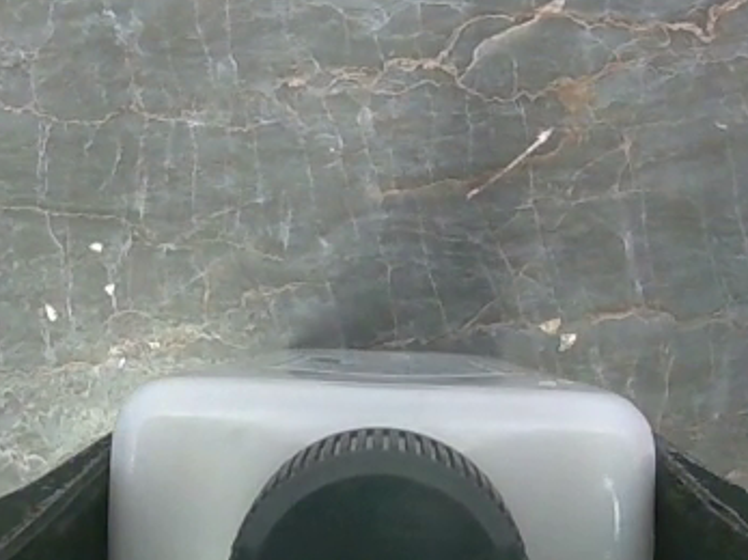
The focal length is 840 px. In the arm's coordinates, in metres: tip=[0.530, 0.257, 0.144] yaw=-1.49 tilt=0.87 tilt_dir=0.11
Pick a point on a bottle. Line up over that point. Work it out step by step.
Bottle: at (376, 546)
Where the gripper would land: (381, 444)
Offset right in the picture ≈ 0.001 m
Offset up in the picture ≈ -0.004 m
Picture right, in the arm's axes = (cos(yaw), sin(yaw)) = (cos(-1.49), sin(-1.49)) = (0.081, -0.997)
Picture up, in the arm's axes = (-sin(yaw), cos(yaw)) = (0.997, 0.081)
Move = offset right × picture right + offset up × picture up = 0.001 × (0.081, -0.997) + (-0.004) × (0.997, 0.081) = (-0.004, -0.001) m
Target = tip + move = (0.530, 0.257) + (-0.004, -0.001) = (0.526, 0.256) m
Distance to move = √((-0.004)² + (-0.001)²) = 0.004 m
Lined up before the move (within 0.02 m)? 0.004 < 0.02, so yes
